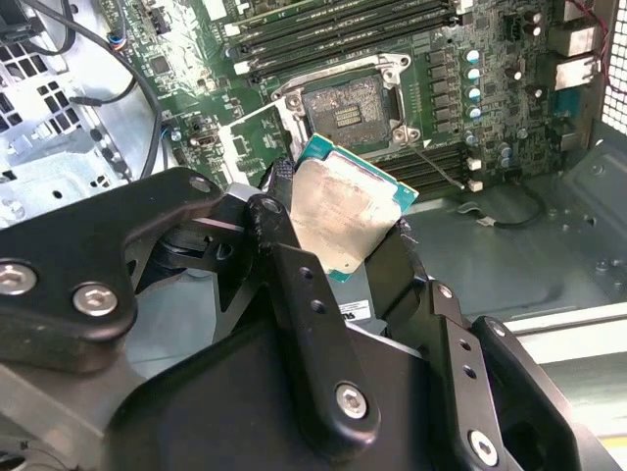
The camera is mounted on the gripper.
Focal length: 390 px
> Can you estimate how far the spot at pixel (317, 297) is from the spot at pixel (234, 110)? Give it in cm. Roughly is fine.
Around 25 cm.
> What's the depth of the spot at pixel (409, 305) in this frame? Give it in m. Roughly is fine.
It's about 0.12 m away.
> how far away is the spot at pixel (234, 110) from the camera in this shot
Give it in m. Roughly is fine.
Around 0.29 m.
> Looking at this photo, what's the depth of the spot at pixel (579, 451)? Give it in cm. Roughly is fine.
Estimated at 8 cm.
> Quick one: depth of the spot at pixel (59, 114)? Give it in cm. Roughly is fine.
Approximately 29 cm.
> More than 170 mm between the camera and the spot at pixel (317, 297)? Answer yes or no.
no
